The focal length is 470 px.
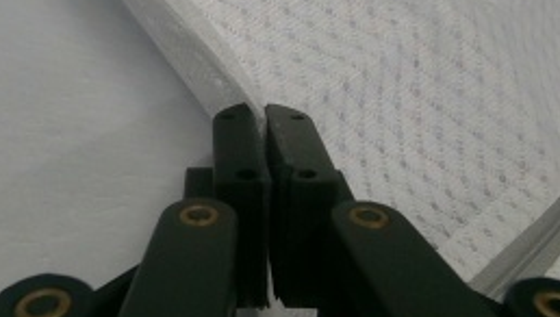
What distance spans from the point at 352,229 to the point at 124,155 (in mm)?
56

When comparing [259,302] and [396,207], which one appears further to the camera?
[396,207]

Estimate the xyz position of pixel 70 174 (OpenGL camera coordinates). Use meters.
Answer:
(-0.046, -0.004, -0.098)

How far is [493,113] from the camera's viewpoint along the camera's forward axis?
0.503 ft

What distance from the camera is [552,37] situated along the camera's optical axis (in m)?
0.179

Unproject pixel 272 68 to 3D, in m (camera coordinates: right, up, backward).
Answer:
(-0.002, 0.024, -0.125)

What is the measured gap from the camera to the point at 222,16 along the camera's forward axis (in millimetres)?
123

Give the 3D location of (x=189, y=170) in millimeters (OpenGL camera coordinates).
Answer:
(-18, -2, -94)

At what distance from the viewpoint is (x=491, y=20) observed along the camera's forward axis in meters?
0.165

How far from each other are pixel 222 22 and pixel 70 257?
69 millimetres

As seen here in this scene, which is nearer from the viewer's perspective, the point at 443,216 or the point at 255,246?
the point at 255,246

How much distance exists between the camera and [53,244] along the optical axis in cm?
9.3

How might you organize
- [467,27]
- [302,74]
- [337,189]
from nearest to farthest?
1. [337,189]
2. [302,74]
3. [467,27]

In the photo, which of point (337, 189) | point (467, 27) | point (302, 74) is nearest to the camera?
point (337, 189)

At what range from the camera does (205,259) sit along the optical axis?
0.065 meters

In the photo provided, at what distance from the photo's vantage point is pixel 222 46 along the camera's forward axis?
10.4 cm

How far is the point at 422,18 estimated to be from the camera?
15.2 centimetres

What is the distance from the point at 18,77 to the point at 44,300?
62mm

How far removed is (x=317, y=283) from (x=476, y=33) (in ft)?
0.368

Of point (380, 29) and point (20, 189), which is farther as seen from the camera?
point (380, 29)

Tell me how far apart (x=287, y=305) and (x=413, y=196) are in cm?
6.0

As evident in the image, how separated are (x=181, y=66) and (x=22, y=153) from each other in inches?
1.53

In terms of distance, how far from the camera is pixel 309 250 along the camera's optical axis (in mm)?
83
